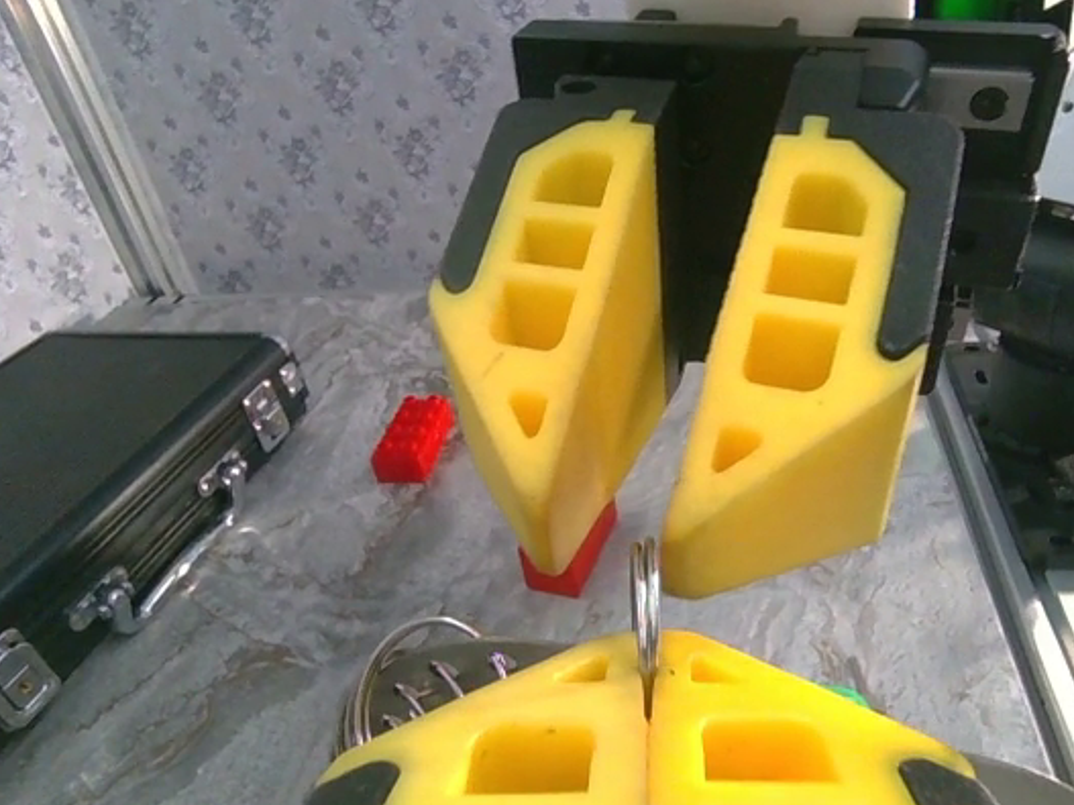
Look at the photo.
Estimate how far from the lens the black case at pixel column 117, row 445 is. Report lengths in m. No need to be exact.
~0.43 m
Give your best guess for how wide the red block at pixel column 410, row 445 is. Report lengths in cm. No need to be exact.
~4 cm
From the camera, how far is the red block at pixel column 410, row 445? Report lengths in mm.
~487 mm
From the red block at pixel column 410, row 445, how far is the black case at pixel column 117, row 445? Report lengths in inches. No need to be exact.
~6 in
